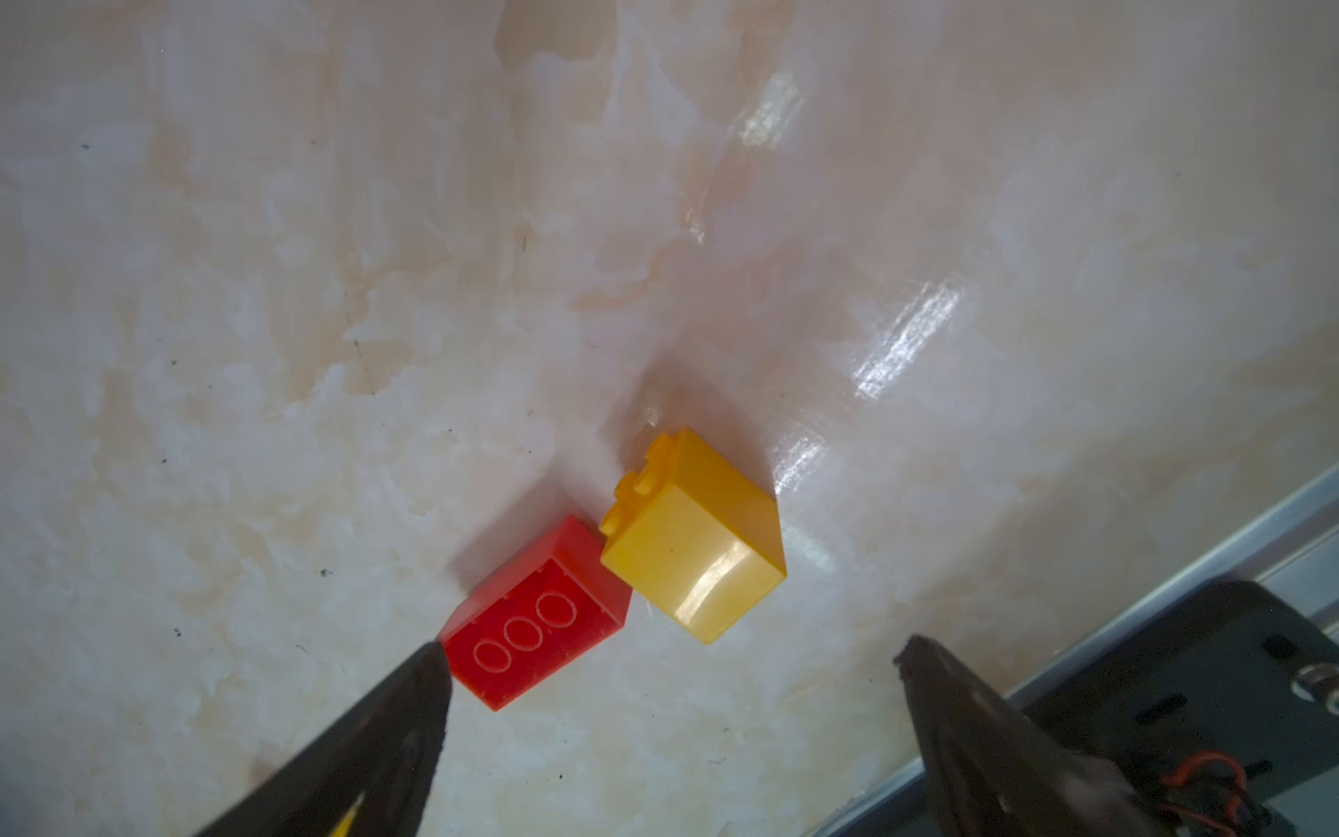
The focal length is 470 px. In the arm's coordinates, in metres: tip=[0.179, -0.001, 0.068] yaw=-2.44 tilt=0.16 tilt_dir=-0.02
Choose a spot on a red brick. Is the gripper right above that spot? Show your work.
Red brick: pixel (538, 623)
Where the gripper would land: (687, 575)
Error right in the image ≈ -0.047 m
Error up in the image ≈ -0.031 m
Image right, in the arm's axes = (cos(yaw), sin(yaw)) = (cos(-2.44), sin(-2.44)) = (-0.764, -0.645)
Image up, in the arm's axes = (-sin(yaw), cos(yaw)) = (0.645, -0.764)
Move = error right · image right + error up · image up = -0.047 · (-0.764, -0.645) + (-0.031) · (0.645, -0.764) = (0.016, 0.054) m
Goal = tip + move = (0.179, -0.001) + (0.016, 0.054) = (0.195, 0.053) m
Distance to move = √(0.016² + 0.054²) = 0.056 m
Lined up (within 0.02 m)? 0.056 ≥ 0.02, so no
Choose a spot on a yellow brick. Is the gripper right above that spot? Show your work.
Yellow brick: pixel (694, 535)
Where the gripper would land: (687, 575)
Error right in the image ≈ 0.003 m
Error up in the image ≈ 0.012 m
Image right, in the arm's axes = (cos(yaw), sin(yaw)) = (cos(-2.44), sin(-2.44)) = (-0.764, -0.645)
Image up, in the arm's axes = (-sin(yaw), cos(yaw)) = (0.645, -0.764)
Move = error right · image right + error up · image up = 0.003 · (-0.764, -0.645) + 0.012 · (0.645, -0.764) = (0.005, -0.011) m
Goal = tip + move = (0.179, -0.001) + (0.005, -0.011) = (0.184, -0.012) m
Distance to move = √(0.005² + (-0.011)²) = 0.012 m
Lined up (within 0.02 m)? 0.012 < 0.02, so yes
